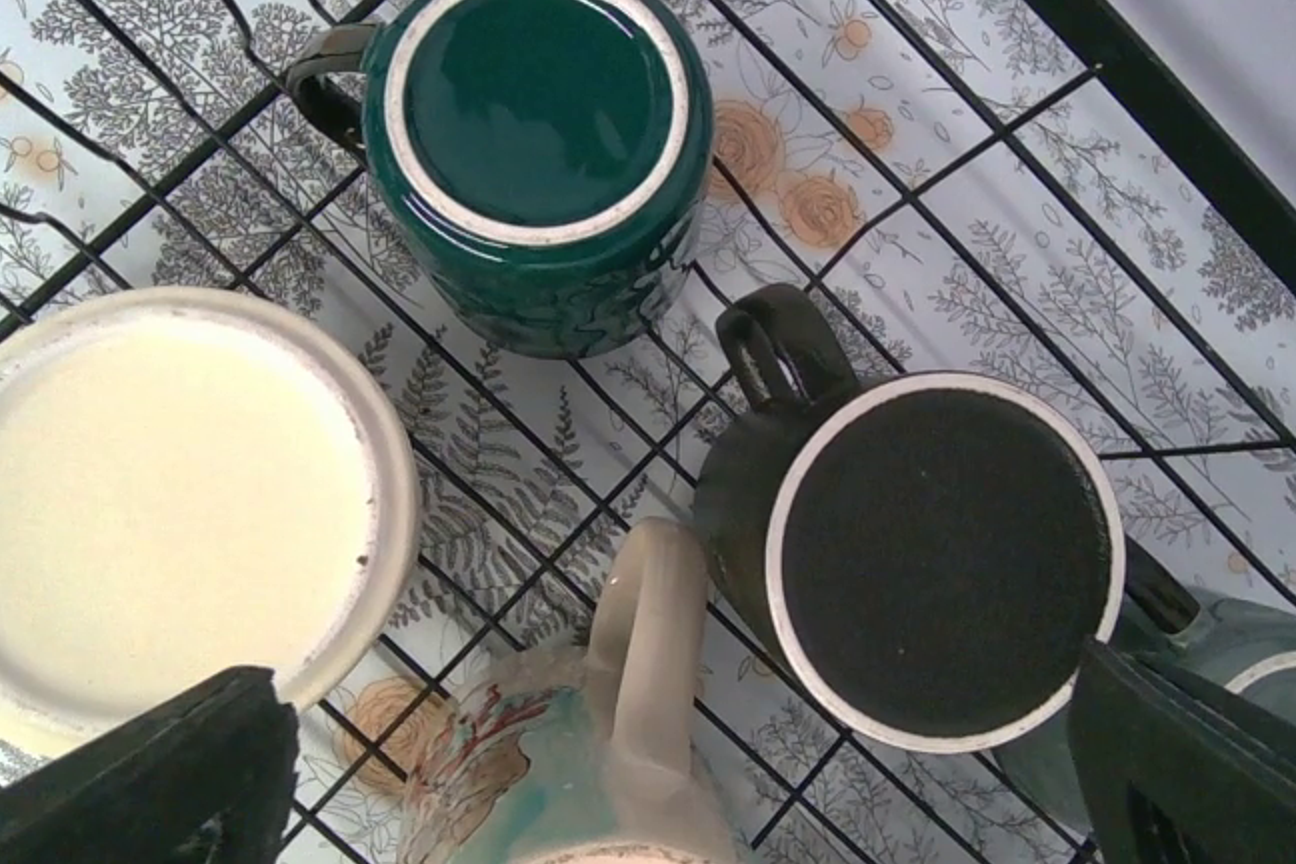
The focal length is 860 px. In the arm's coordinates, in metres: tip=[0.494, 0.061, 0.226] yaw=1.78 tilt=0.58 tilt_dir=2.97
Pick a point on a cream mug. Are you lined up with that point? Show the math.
Cream mug: pixel (559, 785)
Spot straight below the gripper: (566, 552)
Gap right in the picture ≈ -0.010 m
Gap up in the picture ≈ -0.035 m
Picture right, in the arm's axes = (cos(yaw), sin(yaw)) = (cos(1.78), sin(1.78)) = (-0.208, 0.978)
Picture up, in the arm's axes = (-sin(yaw), cos(yaw)) = (-0.978, -0.208)
Move = gap right * picture right + gap up * picture up = -0.010 * (-0.208, 0.978) + (-0.035) * (-0.978, -0.208) = (0.036, -0.003) m
Target = tip + move = (0.494, 0.061) + (0.036, -0.003) = (0.530, 0.058) m
Distance to move = sqrt(0.036^2 + (-0.003)^2) = 0.036 m
Lined up (within 0.02 m)? 0.036 >= 0.02, so no
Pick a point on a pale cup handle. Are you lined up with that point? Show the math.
Pale cup handle: pixel (647, 625)
Spot straight below the gripper: (566, 552)
Gap right in the picture ≈ 0.012 m
Gap up in the picture ≈ -0.010 m
Picture right, in the arm's axes = (cos(yaw), sin(yaw)) = (cos(1.78), sin(1.78)) = (-0.208, 0.978)
Picture up, in the arm's axes = (-sin(yaw), cos(yaw)) = (-0.978, -0.208)
Move = gap right * picture right + gap up * picture up = 0.012 * (-0.208, 0.978) + (-0.010) * (-0.978, -0.208) = (0.007, 0.014) m
Target = tip + move = (0.494, 0.061) + (0.007, 0.014) = (0.501, 0.075) m
Distance to move = sqrt(0.007^2 + 0.014^2) = 0.016 m
Lined up (within 0.02 m)? 0.016 < 0.02, so yes
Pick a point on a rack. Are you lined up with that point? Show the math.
Rack: pixel (1119, 65)
Spot straight below the gripper: (566, 552)
Gap right in the picture ≈ 0.220 m
Gap up in the picture ≈ 0.192 m
Picture right, in the arm's axes = (cos(yaw), sin(yaw)) = (cos(1.78), sin(1.78)) = (-0.208, 0.978)
Picture up, in the arm's axes = (-sin(yaw), cos(yaw)) = (-0.978, -0.208)
Move = gap right * picture right + gap up * picture up = 0.220 * (-0.208, 0.978) + 0.192 * (-0.978, -0.208) = (-0.234, 0.175) m
Target = tip + move = (0.494, 0.061) + (-0.234, 0.175) = (0.260, 0.236) m
Distance to move = sqrt((-0.234)^2 + 0.175^2) = 0.292 m
Lined up (within 0.02 m)? 0.292 >= 0.02, so no
